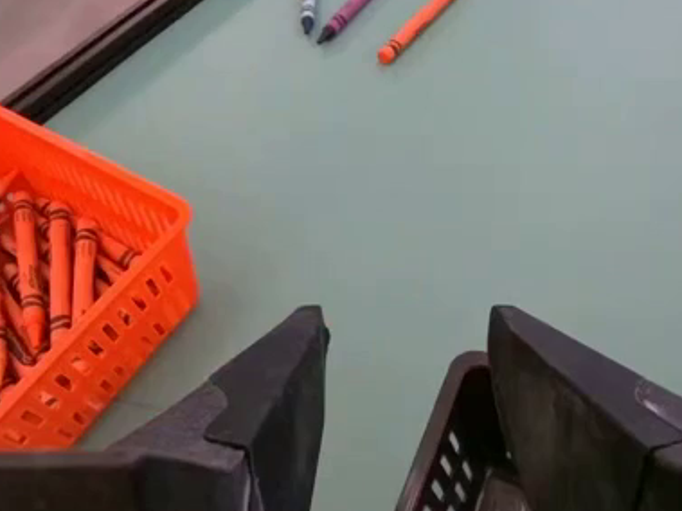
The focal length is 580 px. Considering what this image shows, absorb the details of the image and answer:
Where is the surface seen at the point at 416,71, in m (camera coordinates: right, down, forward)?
(0.040, -0.097, 0.301)

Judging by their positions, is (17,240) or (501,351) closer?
(501,351)

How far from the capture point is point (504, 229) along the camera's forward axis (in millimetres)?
236

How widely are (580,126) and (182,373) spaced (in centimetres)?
20.2

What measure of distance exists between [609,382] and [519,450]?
0.02m

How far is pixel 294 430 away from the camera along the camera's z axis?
7.8 centimetres

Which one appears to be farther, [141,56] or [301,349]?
[141,56]

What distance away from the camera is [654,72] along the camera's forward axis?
277 millimetres

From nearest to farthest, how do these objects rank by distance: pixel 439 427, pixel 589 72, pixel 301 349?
pixel 301 349 < pixel 439 427 < pixel 589 72

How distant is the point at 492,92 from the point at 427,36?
59 mm

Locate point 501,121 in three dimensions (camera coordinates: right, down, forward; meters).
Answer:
(0.076, -0.063, 0.272)

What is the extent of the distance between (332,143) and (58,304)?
139 mm

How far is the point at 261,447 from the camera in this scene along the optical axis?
64mm

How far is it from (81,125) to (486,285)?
0.23 m

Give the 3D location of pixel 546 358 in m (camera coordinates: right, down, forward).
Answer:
(0.029, 0.014, 0.081)

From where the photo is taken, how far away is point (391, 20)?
0.33 metres

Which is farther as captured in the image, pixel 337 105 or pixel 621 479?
pixel 337 105

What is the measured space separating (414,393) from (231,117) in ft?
0.58

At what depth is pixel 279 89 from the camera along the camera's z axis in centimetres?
30.9

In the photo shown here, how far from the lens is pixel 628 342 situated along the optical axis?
0.20 meters

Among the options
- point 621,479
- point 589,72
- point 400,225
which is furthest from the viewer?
point 589,72

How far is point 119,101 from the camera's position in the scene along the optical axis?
1.062ft

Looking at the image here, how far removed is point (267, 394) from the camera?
0.07 meters
